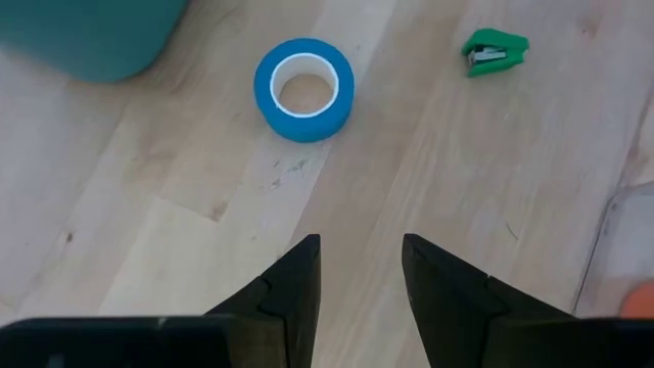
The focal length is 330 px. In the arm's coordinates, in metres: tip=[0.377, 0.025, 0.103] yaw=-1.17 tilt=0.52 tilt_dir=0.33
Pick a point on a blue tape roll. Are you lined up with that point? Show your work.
Blue tape roll: at (302, 56)
Where the gripper would land: (339, 245)
Error right in the image ≈ -0.024 m
Error up in the image ≈ 0.117 m
Image right, in the arm's axes = (cos(yaw), sin(yaw)) = (cos(-1.17), sin(-1.17)) = (0.390, -0.921)
Image up, in the arm's axes = (-sin(yaw), cos(yaw)) = (0.921, 0.390)
Move = error right × image right + error up × image up = -0.024 × (0.390, -0.921) + 0.117 × (0.921, 0.390) = (0.098, 0.068) m
Target = tip + move = (0.377, 0.025) + (0.098, 0.068) = (0.475, 0.093) m
Length of the move = √(0.098² + 0.068²) = 0.119 m
Lined up (within 0.02 m)? 0.119 ≥ 0.02, so no
